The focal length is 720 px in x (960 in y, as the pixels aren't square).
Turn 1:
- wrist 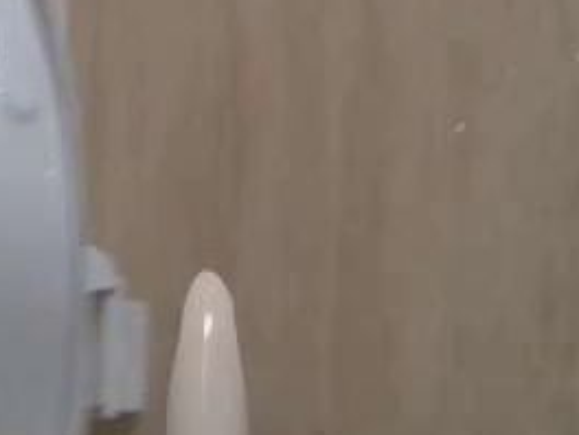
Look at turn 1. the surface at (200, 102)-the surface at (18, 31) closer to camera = surface at (18, 31)
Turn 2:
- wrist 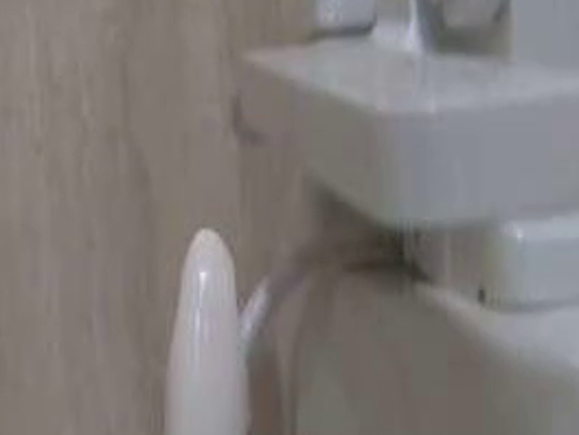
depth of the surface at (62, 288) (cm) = 65.3
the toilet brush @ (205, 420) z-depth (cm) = 18.0
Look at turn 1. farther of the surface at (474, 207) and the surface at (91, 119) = surface at (91, 119)
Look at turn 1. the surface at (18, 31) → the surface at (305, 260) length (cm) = 31.5
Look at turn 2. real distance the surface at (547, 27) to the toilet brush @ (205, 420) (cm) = 27.7
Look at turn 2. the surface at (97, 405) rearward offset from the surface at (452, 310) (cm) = 30.3
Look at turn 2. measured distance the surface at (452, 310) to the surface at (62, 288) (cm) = 41.4
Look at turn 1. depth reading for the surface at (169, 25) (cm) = 75.3
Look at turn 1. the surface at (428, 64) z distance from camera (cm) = 59.9
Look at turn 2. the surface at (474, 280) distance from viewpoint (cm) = 37.0
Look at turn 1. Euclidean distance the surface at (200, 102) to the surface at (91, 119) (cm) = 16.2
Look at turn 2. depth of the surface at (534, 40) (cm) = 38.7
